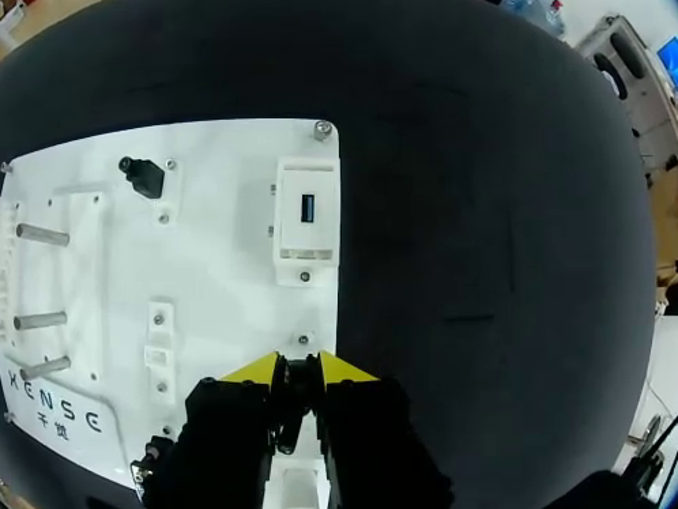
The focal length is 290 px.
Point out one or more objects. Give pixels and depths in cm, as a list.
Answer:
- board (219, 261): 13.4 cm
- blue port (307, 219): 12.0 cm
- white connector block (296, 497): 9.5 cm

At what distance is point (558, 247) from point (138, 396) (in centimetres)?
30.5

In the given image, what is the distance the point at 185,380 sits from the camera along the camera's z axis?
0.13 metres

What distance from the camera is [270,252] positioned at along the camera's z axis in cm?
13.7

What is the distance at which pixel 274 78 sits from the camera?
0.507 feet

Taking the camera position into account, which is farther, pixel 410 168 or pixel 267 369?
pixel 410 168

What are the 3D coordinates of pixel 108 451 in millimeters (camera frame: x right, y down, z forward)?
(-152, 137, 112)

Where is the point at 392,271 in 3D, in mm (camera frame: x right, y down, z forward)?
(29, 9, 155)

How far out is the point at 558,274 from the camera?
0.573 feet

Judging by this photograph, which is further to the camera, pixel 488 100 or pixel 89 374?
pixel 488 100

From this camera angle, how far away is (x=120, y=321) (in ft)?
0.41

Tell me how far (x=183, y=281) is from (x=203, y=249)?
20 millimetres

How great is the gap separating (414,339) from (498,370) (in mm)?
73

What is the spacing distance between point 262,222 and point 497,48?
0.26m

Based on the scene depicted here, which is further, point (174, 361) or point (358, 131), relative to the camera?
point (358, 131)

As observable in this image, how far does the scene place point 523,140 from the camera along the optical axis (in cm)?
17.9

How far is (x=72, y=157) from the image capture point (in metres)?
0.13

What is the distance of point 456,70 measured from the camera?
173 mm
